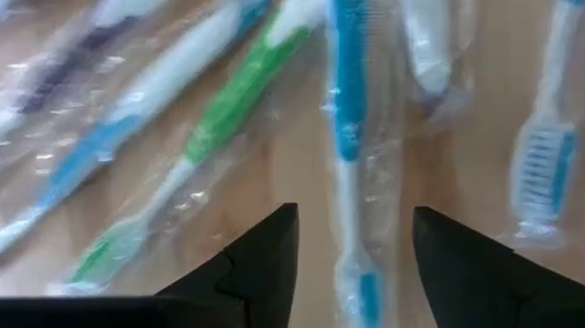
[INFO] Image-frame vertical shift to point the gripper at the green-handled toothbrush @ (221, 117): Up
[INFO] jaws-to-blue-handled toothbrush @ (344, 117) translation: Left by 0.3cm, up by 2.6cm, forward by 2.0cm
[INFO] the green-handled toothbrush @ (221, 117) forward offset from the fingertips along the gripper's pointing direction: 2.9cm
